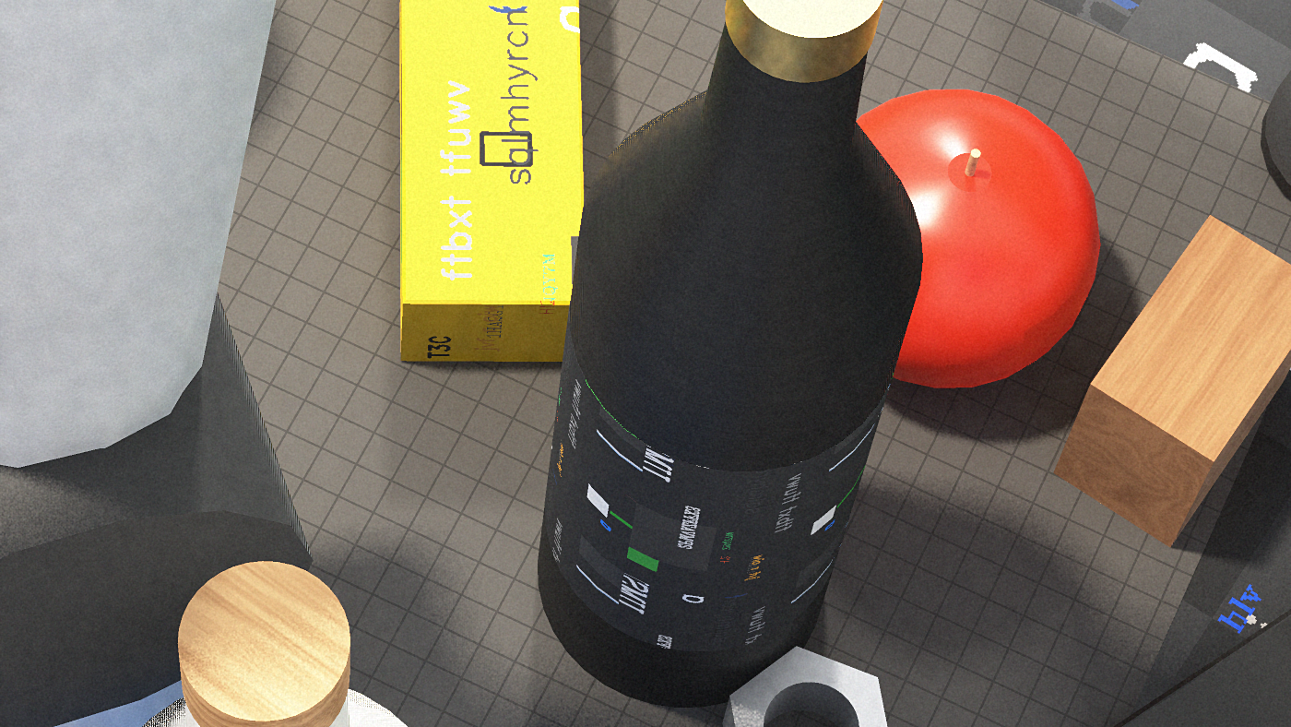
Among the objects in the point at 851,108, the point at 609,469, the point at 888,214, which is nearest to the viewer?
the point at 851,108

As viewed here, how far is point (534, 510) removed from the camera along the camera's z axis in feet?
3.31

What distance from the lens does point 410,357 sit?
1.02 metres

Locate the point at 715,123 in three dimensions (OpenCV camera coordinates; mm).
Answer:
(14, -49, 775)

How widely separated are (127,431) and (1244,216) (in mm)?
416

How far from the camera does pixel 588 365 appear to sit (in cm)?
85.3

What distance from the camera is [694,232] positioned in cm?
79.8

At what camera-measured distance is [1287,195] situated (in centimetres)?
106.5

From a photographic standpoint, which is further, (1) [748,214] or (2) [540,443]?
(2) [540,443]

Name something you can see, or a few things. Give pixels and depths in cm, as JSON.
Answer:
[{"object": "block", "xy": [1184, 383], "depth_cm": 97.7}]

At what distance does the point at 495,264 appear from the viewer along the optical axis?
1.00 metres

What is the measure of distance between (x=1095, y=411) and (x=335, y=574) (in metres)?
0.20

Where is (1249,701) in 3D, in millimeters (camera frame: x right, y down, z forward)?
(157, 88, 992)

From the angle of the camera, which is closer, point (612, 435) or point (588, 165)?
point (612, 435)

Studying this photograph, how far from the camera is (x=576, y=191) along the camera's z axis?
1011 millimetres

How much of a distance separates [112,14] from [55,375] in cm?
12.3

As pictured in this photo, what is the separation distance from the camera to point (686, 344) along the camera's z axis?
2.673 feet

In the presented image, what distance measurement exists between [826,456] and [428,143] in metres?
0.20
